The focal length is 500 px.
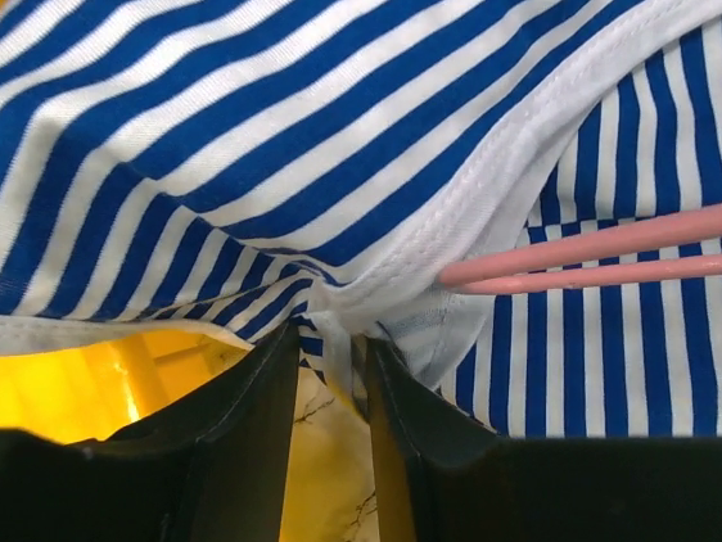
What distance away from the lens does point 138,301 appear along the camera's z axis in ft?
0.358

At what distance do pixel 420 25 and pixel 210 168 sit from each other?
5.2 cm

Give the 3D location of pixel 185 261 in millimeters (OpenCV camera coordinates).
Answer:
(-39, -2, 111)

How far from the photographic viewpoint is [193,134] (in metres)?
0.091

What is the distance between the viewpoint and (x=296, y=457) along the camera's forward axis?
0.177 m

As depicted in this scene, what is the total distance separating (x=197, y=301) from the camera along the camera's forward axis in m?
0.119

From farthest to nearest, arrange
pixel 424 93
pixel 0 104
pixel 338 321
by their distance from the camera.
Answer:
pixel 338 321, pixel 424 93, pixel 0 104

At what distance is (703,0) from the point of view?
0.124 m

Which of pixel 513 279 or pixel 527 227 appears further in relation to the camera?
pixel 527 227

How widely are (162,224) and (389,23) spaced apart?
6.2 cm

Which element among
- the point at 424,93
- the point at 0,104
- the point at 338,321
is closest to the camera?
the point at 0,104

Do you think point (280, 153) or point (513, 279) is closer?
point (280, 153)

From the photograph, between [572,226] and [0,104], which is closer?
[0,104]

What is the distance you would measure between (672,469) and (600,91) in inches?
4.46

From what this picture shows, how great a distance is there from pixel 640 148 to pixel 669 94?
16 millimetres

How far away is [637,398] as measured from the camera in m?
0.126

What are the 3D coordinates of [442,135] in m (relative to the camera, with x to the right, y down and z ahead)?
(0.018, -0.029, 0.111)

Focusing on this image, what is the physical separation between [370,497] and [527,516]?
156 mm

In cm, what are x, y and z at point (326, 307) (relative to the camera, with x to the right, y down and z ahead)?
(-0.9, 0.9, 12.8)

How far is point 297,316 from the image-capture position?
0.455 feet

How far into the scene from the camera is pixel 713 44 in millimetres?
128

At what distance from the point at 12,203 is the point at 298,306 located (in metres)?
0.071

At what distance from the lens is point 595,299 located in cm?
13.8
